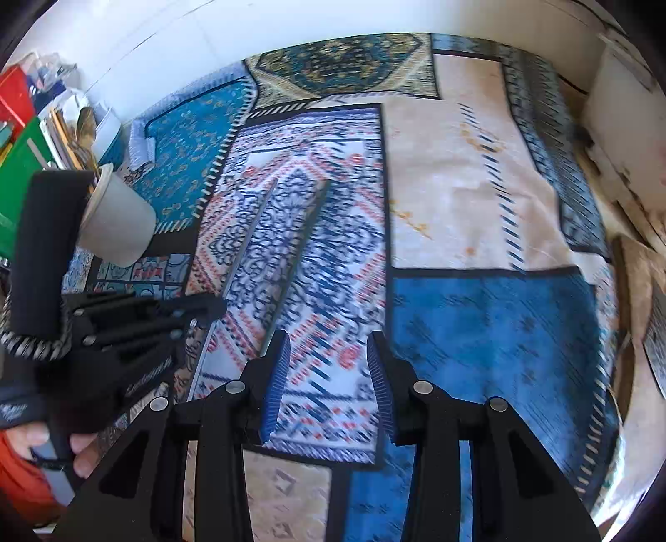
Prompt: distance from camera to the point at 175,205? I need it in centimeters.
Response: Close to 24.6 centimeters.

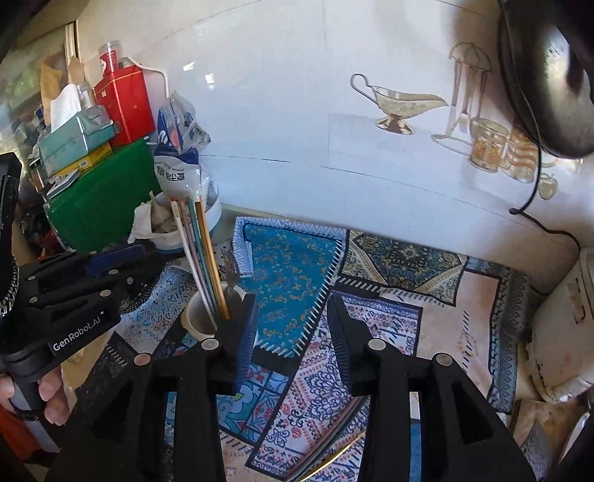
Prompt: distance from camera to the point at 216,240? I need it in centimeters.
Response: Close to 48.9 centimeters.

